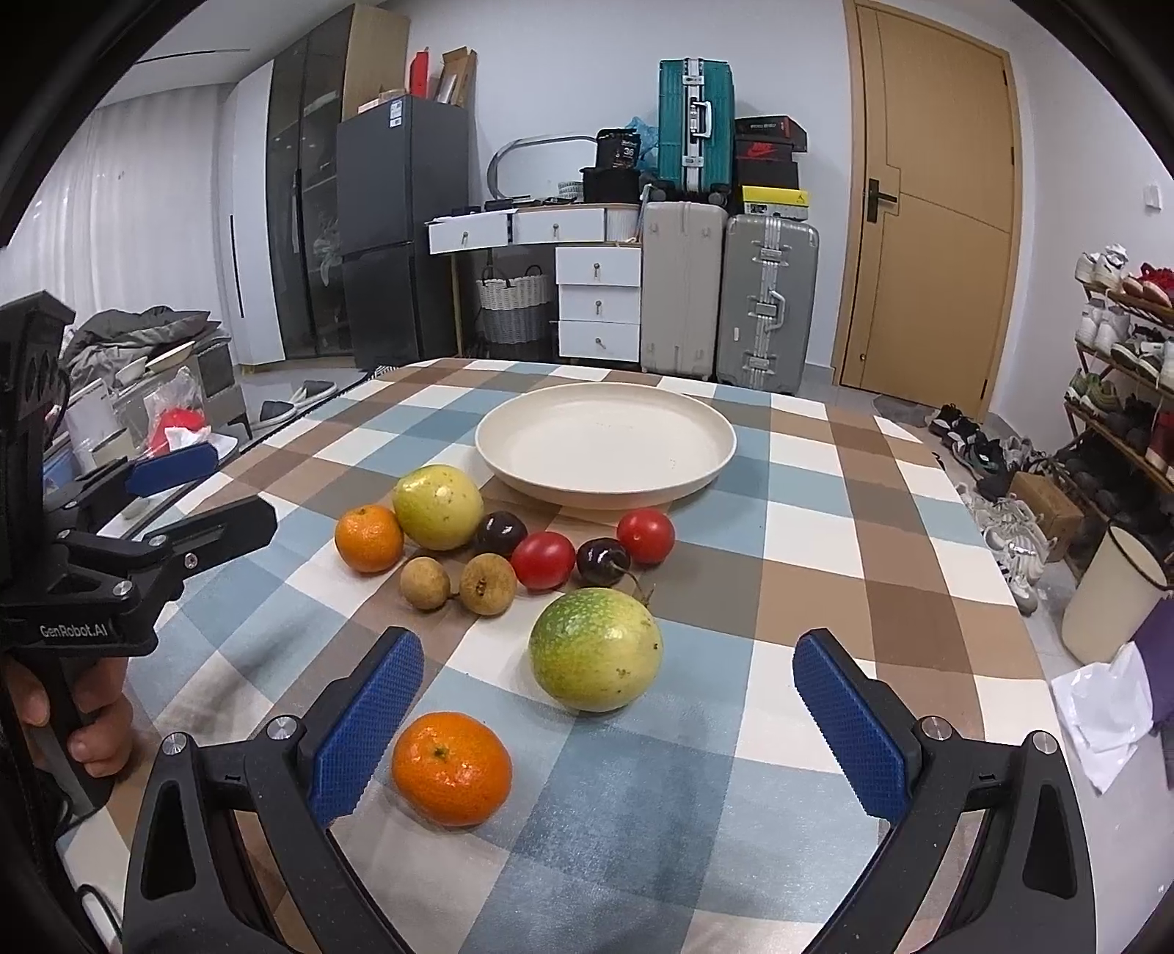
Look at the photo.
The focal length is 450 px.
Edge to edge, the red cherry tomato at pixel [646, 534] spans 3.3 cm.
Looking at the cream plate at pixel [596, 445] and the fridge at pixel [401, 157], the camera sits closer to the cream plate.
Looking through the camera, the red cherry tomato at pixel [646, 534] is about 27.6 cm away.
